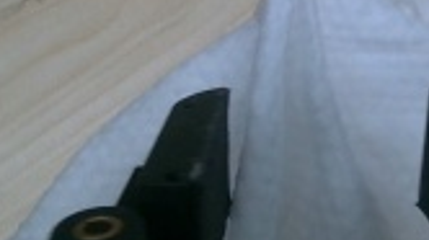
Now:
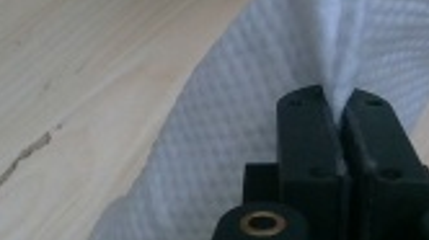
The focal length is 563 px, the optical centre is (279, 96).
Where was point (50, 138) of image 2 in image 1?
out of view
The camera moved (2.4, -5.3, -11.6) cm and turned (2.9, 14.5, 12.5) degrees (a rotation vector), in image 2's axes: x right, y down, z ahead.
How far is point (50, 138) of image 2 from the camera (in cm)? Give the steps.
Same point in image 1: out of view, so can't triangulate
Estimated depth ≈ 28.3 cm
